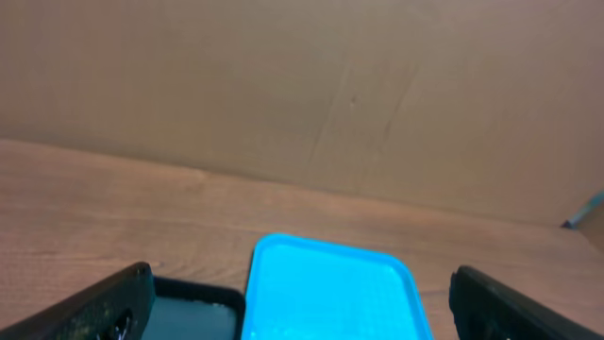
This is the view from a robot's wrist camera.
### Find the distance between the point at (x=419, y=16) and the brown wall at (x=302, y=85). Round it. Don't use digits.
twenty-four centimetres

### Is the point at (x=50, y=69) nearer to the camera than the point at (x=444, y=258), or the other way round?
the point at (x=50, y=69)

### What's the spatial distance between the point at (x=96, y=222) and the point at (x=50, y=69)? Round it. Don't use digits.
twenty-nine centimetres

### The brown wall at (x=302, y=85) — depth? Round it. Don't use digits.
sixty centimetres

